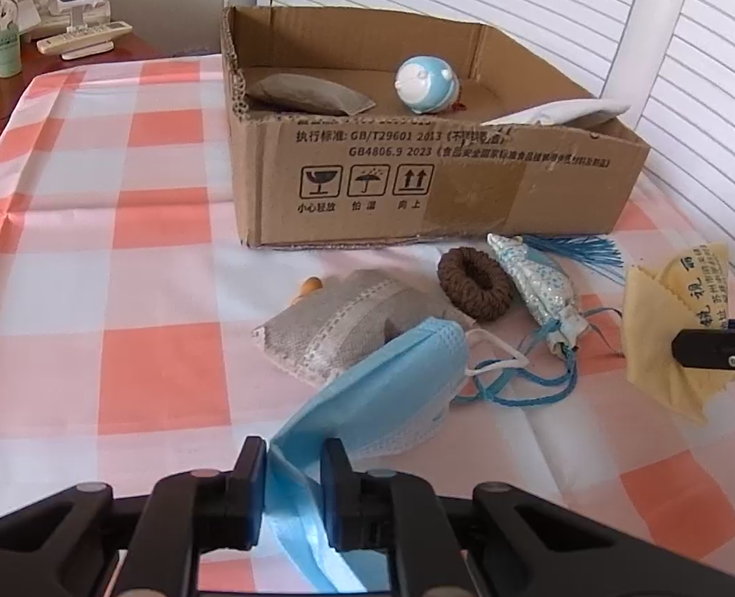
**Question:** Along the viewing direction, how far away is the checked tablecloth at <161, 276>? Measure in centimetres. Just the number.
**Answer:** 24.8

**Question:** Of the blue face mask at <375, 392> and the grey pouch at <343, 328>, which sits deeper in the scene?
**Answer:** grey pouch

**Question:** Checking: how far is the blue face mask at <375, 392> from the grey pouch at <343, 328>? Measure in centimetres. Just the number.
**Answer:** 5.2

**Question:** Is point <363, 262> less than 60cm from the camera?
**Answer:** yep

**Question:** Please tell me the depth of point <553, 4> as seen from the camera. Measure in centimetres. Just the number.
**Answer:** 53.3

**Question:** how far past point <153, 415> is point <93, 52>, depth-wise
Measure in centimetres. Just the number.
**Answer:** 38.7

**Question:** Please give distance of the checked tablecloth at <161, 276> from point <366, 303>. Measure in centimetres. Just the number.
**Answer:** 10.7

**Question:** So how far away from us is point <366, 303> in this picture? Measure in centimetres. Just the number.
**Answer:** 22.0

